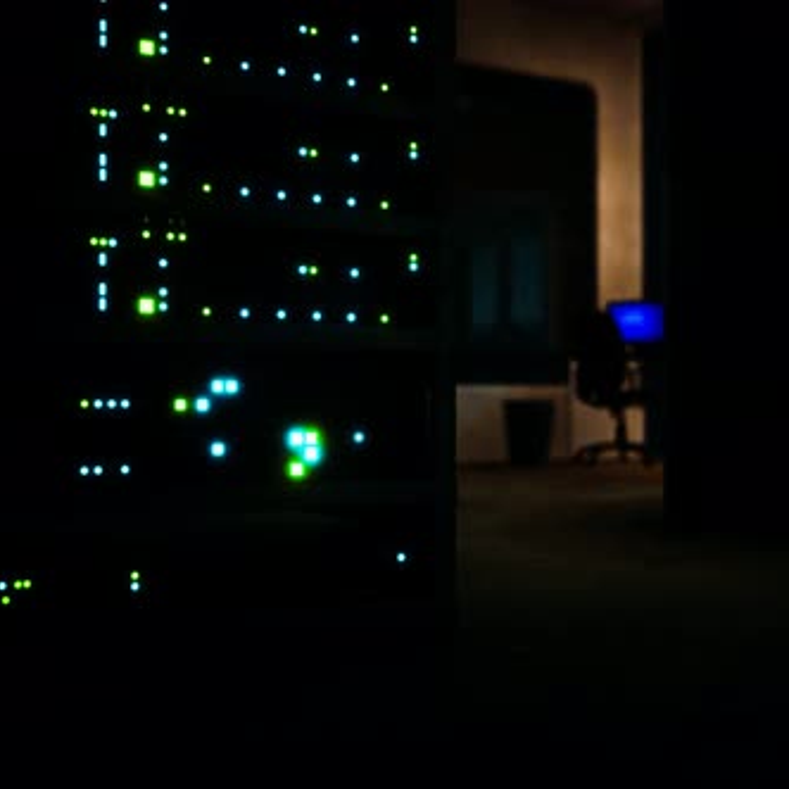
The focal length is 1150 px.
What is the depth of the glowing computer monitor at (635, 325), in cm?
731.6
